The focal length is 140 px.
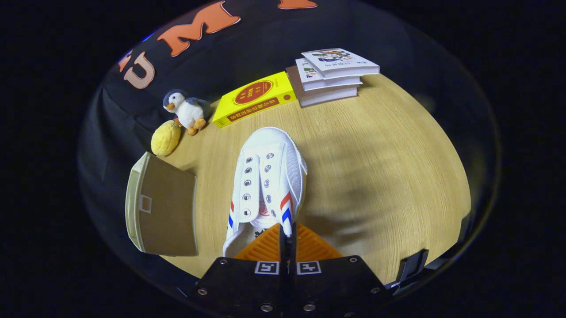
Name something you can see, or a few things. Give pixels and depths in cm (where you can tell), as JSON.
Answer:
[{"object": "toy penguin", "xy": [185, 110], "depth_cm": 38.8}, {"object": "wooden table", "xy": [376, 168], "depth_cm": 21.0}, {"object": "yellow book", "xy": [254, 98], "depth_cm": 36.9}, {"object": "yellow bun-shaped toy", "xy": [166, 138], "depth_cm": 41.4}, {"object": "white shoe", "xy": [267, 176], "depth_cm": 14.9}, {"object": "box", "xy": [161, 205]}]

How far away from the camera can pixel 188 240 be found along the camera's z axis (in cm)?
23.4

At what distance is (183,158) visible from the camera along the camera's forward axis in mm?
417

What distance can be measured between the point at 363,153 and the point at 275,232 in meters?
0.204

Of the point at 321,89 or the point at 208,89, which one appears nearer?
the point at 321,89

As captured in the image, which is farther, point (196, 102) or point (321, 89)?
point (196, 102)

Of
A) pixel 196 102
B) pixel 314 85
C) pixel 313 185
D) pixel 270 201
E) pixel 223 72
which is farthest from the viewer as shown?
pixel 223 72

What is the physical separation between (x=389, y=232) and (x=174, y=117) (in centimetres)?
75.3

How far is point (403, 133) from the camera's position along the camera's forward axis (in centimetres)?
21.8

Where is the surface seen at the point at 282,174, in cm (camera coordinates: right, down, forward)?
(-0.6, 1.1, 14.2)

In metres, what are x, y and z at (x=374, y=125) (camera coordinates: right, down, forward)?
(0.177, -0.093, 0.252)

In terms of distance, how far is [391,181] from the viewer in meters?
0.189

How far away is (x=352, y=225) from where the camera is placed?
180 mm

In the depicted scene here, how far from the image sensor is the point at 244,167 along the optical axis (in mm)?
162

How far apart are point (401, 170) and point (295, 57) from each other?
60.7 centimetres

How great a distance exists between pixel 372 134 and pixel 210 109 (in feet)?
1.845

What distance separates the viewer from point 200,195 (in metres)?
0.308

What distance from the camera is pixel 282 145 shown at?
0.160 m
